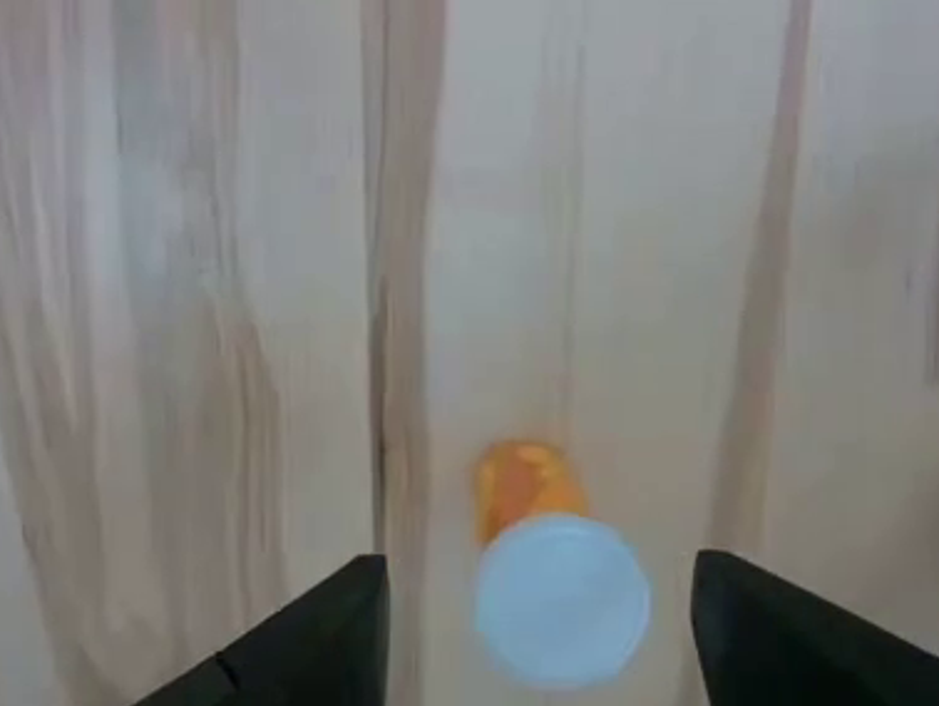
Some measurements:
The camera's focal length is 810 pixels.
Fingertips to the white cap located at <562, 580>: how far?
0.4 inches.
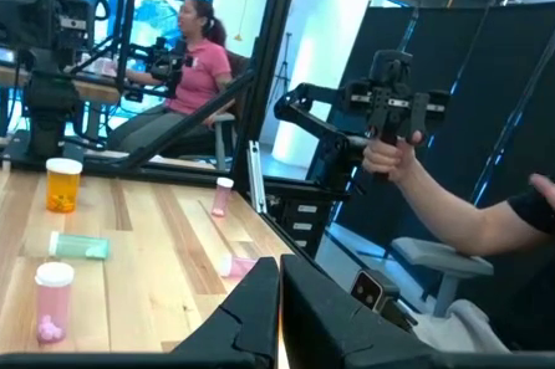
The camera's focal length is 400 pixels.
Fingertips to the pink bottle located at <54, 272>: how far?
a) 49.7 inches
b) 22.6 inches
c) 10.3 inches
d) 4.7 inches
c
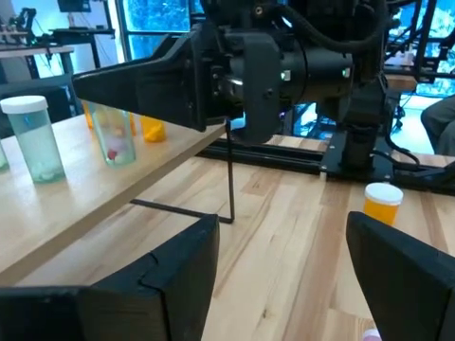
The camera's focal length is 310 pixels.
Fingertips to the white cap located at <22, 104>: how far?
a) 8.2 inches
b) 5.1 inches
a
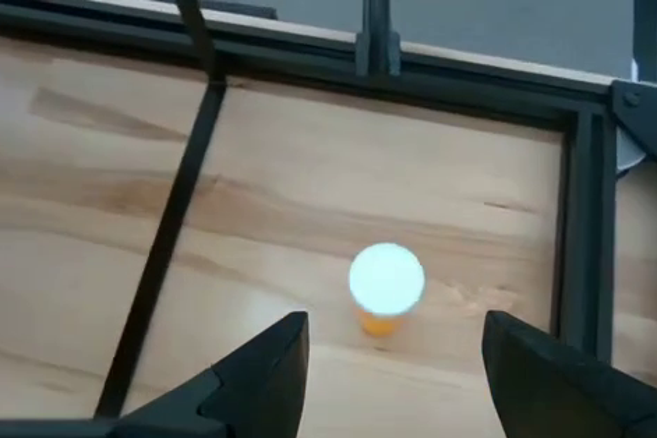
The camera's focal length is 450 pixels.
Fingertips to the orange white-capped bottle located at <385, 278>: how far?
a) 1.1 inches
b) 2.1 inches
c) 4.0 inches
b
